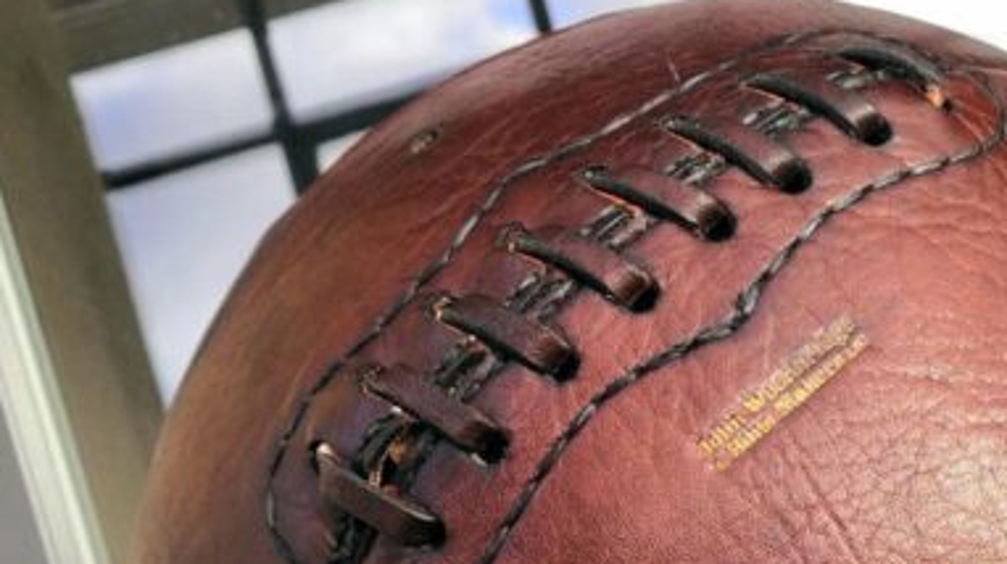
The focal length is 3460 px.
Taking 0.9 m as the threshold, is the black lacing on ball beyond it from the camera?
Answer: No
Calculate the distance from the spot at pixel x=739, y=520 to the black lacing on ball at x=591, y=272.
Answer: ~0.054 m
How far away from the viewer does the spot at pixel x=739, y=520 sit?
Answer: Roughly 0.617 m from the viewpoint.
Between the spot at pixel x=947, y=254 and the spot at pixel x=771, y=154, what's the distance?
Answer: Around 0.037 m, point to point.
